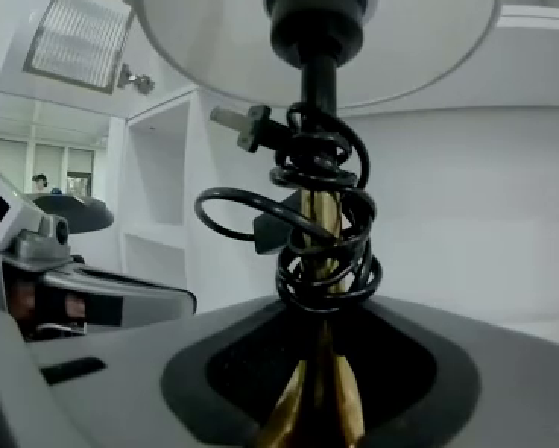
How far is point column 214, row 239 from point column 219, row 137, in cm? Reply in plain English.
The distance of point column 214, row 239 from point column 219, row 137 is about 17.4cm.

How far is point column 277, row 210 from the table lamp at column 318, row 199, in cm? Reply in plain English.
The distance of point column 277, row 210 from the table lamp at column 318, row 199 is about 1.7cm.

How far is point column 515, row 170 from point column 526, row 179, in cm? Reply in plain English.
The distance of point column 515, row 170 from point column 526, row 179 is about 2.5cm.

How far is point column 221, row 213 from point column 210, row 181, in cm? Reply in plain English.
The distance of point column 221, row 213 from point column 210, row 181 is about 6.3cm.

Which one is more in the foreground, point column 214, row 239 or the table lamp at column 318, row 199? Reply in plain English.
Measured from the camera, the closer of point column 214, row 239 and the table lamp at column 318, row 199 is the table lamp at column 318, row 199.

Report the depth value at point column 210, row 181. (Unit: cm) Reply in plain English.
The estimated depth of point column 210, row 181 from the camera is 38.1cm.

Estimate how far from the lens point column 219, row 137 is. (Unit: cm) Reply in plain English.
The z-distance from the camera to point column 219, row 137 is 38.1cm.

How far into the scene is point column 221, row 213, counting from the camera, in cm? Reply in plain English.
The distance between the lens and point column 221, row 213 is 41.5cm.

